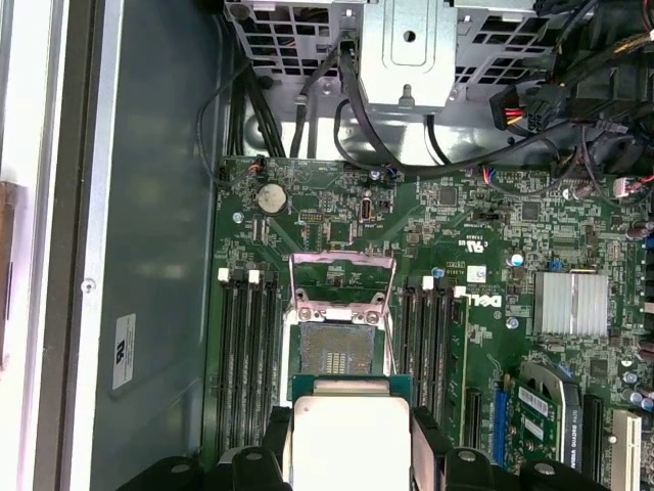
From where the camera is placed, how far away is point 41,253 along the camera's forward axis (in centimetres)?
30.9

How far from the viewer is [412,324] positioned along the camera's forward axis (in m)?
0.278

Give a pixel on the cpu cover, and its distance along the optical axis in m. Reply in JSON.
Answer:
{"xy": [342, 261], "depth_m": 0.283}

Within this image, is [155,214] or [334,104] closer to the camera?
[155,214]

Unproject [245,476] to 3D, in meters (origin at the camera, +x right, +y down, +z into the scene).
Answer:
(-0.019, 0.052, 0.092)

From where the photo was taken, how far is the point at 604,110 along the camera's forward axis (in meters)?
0.215

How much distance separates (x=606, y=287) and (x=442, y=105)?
0.175 meters

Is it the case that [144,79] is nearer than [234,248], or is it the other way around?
[144,79]

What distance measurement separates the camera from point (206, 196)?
274 millimetres

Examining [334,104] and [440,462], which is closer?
[440,462]

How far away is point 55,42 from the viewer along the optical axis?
1.034 ft

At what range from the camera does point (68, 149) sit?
0.136 metres

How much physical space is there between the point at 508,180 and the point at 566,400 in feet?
0.482

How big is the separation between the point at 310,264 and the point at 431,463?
0.183m

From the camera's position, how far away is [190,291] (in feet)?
0.830

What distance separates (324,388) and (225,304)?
0.149 meters

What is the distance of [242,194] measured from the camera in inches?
11.30

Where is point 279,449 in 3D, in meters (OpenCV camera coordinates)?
(-0.014, 0.057, 0.115)
